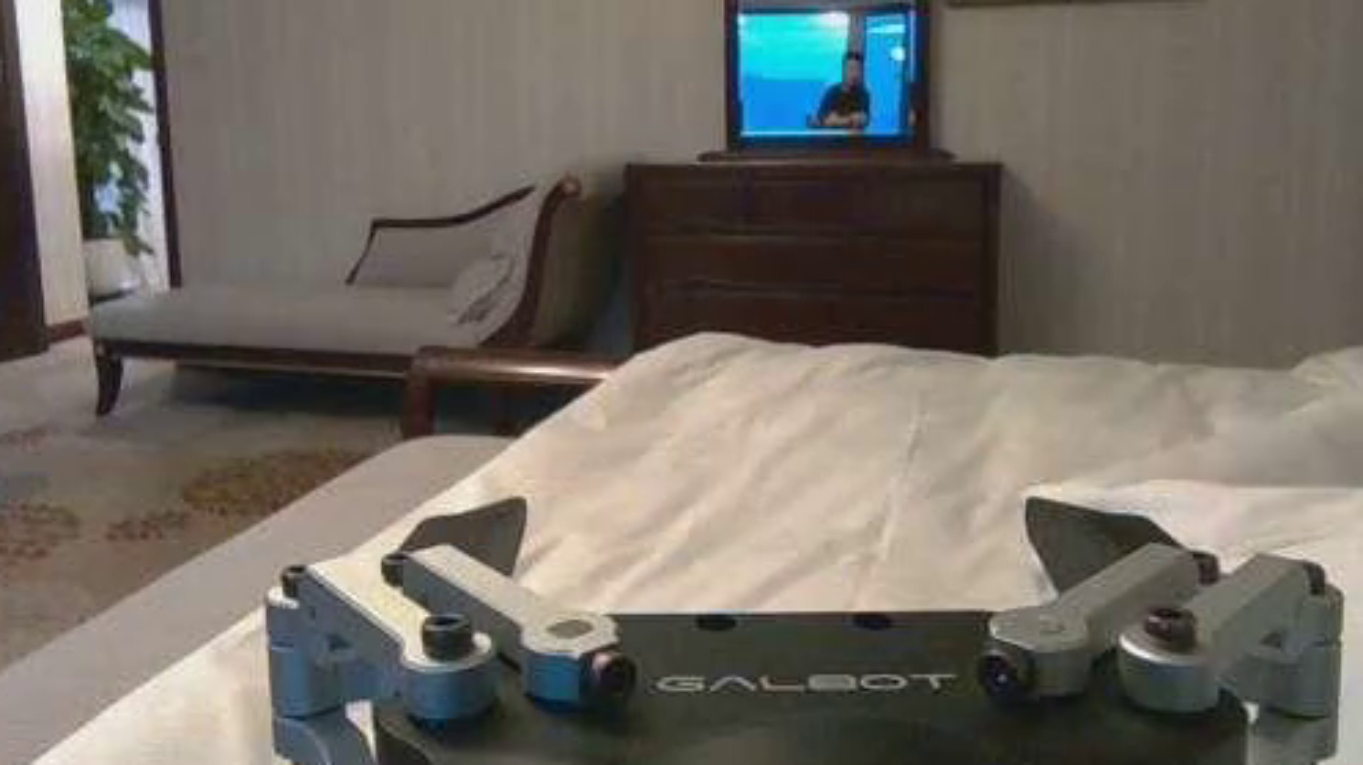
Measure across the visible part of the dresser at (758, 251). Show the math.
Real span: about 111.4 cm
Edges: (628, 249), (995, 255)
Span in pixels = sqrt((995 - 628)^2 + (255 - 249)^2) = 367 px
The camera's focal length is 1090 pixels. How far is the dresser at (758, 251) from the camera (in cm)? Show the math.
Distance = focal length * real span / span in pixels = 1090 * 111.4 / 367 = 330.9 cm
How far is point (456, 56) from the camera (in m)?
3.956
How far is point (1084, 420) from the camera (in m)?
1.368
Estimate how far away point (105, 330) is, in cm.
369.9
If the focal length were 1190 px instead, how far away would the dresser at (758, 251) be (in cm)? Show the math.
Distance = focal length * real span / span in pixels = 1190 * 111.4 / 367 = 361.2 cm
